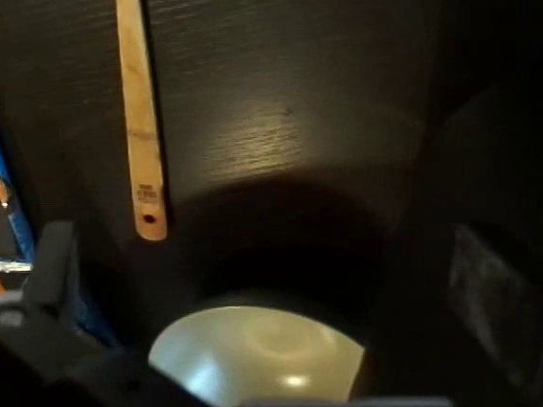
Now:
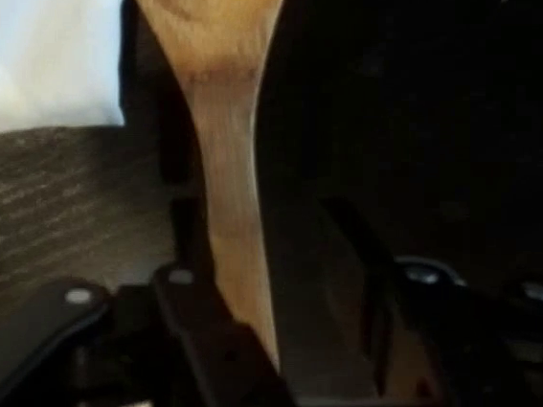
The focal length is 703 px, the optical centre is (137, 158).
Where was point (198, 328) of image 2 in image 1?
on the gripper
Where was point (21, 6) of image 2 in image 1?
out of view
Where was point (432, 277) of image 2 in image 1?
on the gripper
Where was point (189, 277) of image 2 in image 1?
on the gripper
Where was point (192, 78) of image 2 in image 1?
out of view
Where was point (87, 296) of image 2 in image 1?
on the gripper
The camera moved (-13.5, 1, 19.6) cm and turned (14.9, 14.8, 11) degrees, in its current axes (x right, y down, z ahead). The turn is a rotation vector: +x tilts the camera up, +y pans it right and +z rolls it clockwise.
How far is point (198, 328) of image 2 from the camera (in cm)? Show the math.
Same point in image 1: it moves with the camera, so can't triangulate
Depth ≈ 10.4 cm
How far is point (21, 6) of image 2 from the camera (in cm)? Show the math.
Same point in image 1: out of view, so can't triangulate
Depth ≈ 13.8 cm
